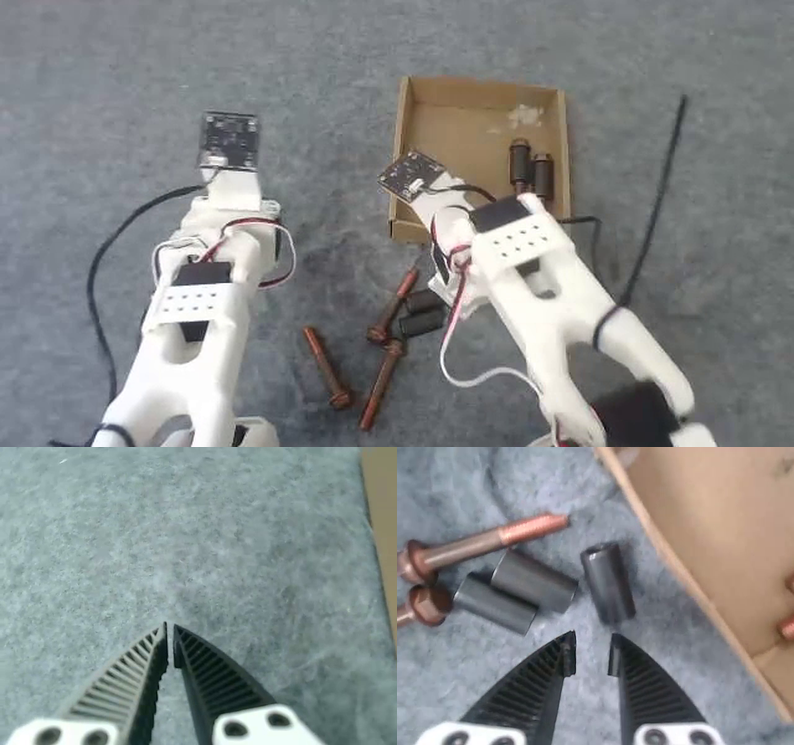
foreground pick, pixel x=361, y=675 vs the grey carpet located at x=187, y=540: Pixel x=361, y=675
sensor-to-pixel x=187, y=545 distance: 19.2 centimetres
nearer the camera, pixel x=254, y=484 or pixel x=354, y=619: Pixel x=354, y=619
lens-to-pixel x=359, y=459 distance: 20.1 centimetres
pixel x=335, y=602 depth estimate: 17.1 centimetres
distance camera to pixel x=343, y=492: 19.4 centimetres
